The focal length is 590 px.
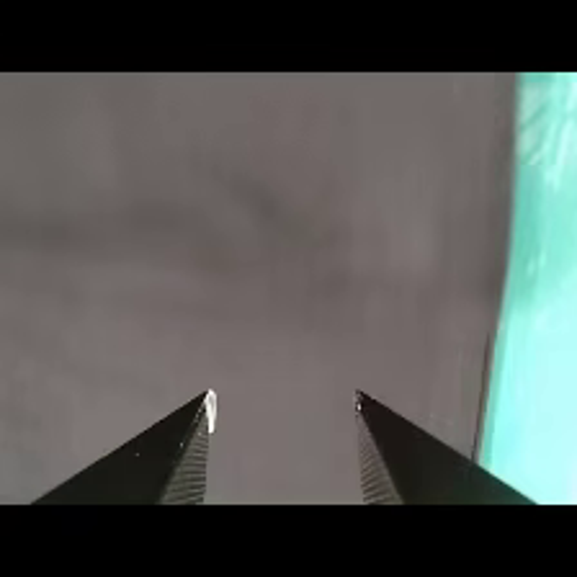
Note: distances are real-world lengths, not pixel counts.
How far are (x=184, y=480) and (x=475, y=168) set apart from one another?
0.555 feet

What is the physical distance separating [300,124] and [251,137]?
0.022 meters

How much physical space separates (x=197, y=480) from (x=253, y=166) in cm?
15.4

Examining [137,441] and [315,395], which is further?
[315,395]

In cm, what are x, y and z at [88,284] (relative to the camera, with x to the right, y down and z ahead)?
(-8.7, -1.9, 31.8)

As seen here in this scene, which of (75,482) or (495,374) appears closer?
(75,482)

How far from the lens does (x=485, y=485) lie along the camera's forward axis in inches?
4.42

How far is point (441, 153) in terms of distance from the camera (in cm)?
23.1

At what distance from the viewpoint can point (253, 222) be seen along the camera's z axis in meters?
0.269

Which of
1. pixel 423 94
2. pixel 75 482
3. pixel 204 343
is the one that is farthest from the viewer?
pixel 204 343

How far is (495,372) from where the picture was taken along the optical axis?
262 mm

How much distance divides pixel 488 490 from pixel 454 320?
0.157 m

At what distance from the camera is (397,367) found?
10.93 inches

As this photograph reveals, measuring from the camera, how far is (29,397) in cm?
37.5

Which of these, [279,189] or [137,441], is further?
[279,189]

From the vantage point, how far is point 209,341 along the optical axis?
307mm

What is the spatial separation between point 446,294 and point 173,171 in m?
0.134

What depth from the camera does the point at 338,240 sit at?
25.9 centimetres

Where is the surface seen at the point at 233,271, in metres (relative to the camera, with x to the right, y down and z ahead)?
(-0.008, -0.024, 0.284)

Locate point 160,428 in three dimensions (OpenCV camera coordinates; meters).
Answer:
(-0.021, 0.025, 0.138)

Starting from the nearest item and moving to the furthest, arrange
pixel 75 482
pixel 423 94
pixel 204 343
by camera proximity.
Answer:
pixel 75 482, pixel 423 94, pixel 204 343

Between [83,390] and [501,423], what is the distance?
23.1cm

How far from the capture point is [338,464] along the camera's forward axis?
316 millimetres
